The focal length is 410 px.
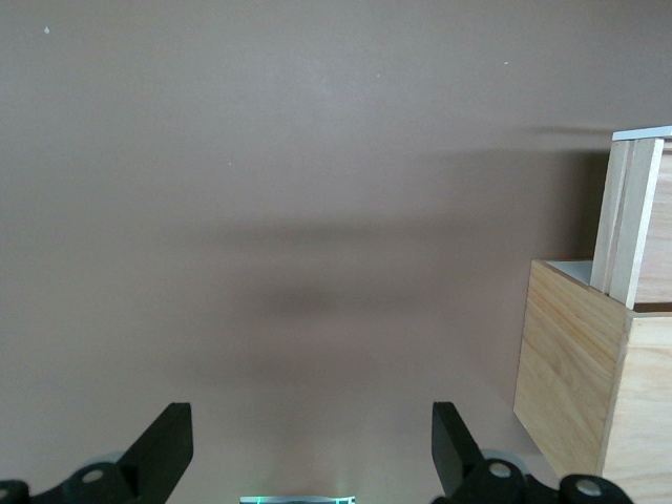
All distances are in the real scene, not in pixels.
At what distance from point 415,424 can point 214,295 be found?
1.244ft

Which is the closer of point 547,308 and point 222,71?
point 222,71

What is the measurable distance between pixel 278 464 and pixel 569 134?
66.7 centimetres

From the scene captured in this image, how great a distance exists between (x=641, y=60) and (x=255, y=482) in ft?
2.76

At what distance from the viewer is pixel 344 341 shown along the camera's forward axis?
0.61 m

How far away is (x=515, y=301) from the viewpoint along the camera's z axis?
0.60 metres

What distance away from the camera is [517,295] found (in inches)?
23.63

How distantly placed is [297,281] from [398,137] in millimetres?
243

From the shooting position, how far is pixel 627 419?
1.370 feet

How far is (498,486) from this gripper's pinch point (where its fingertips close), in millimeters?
83

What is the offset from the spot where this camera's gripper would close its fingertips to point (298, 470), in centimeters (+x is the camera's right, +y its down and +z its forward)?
(-5.8, 29.8, 51.6)

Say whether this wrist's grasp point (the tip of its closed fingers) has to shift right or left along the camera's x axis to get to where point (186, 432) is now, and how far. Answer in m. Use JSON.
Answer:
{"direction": "left", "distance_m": 0.045}

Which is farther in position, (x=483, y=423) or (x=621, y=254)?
(x=483, y=423)

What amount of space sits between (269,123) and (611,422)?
1.703 ft

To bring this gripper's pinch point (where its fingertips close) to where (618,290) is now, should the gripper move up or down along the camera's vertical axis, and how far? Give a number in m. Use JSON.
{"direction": "up", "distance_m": 0.026}

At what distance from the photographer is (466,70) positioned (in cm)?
51.3

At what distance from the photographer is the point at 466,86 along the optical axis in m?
0.52

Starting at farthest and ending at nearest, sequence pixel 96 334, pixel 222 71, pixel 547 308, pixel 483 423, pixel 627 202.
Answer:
1. pixel 483 423
2. pixel 96 334
3. pixel 547 308
4. pixel 222 71
5. pixel 627 202

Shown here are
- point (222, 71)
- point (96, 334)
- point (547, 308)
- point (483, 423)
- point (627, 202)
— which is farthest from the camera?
point (483, 423)

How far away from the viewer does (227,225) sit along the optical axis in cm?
56.2

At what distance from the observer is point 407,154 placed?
1.776ft

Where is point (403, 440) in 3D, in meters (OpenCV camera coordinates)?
(0.106, 0.302, 0.666)

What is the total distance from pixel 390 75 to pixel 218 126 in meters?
0.23

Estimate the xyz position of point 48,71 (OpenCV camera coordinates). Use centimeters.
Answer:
(-36.2, -23.0, 50.3)

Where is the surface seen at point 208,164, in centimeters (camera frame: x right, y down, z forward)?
(-17.4, -12.3, 53.9)

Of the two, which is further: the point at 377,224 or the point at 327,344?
the point at 327,344

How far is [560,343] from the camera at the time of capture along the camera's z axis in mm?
513
